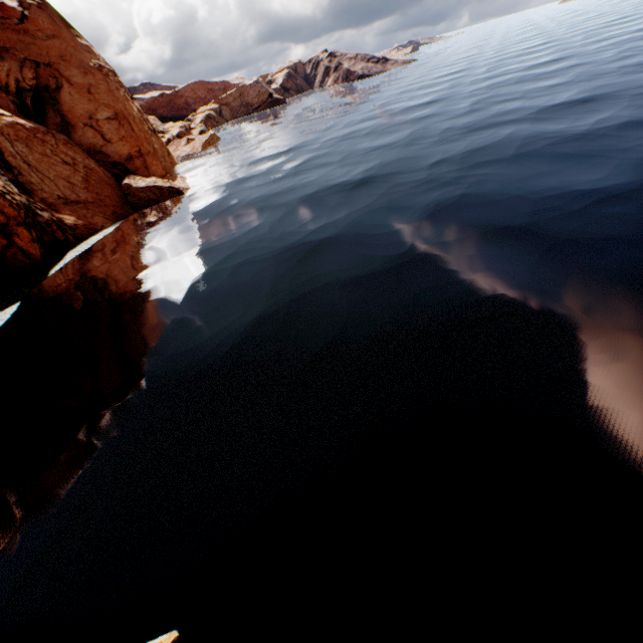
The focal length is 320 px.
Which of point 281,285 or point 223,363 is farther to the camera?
point 281,285

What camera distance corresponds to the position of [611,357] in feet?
25.5

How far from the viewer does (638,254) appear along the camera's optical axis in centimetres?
1036

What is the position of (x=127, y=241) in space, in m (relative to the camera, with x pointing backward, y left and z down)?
(-24.72, 14.95, -6.14)

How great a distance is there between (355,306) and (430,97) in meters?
46.0

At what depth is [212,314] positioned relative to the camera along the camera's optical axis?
1362 cm

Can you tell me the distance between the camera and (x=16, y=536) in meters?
7.79

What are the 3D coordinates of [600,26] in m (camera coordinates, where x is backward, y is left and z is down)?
(-63.03, -54.66, -57.81)

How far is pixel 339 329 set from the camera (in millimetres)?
10953

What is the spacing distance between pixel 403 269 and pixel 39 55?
43664 mm

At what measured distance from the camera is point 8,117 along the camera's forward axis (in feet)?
86.8

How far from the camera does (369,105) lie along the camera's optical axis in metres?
52.1

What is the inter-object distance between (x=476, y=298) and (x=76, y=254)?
28581mm

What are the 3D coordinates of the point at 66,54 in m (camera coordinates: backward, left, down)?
(-33.78, 26.76, -28.03)

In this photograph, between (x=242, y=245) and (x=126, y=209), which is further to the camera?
(x=126, y=209)

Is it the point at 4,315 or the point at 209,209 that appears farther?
the point at 209,209

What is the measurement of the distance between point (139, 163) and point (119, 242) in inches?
765

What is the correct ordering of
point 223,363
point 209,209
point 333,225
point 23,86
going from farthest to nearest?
point 23,86, point 209,209, point 333,225, point 223,363

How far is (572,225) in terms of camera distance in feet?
41.1

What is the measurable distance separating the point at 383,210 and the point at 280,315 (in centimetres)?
961

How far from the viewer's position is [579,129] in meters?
20.7

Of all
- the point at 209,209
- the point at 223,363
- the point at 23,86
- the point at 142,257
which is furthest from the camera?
the point at 23,86

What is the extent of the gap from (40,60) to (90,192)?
1537 cm
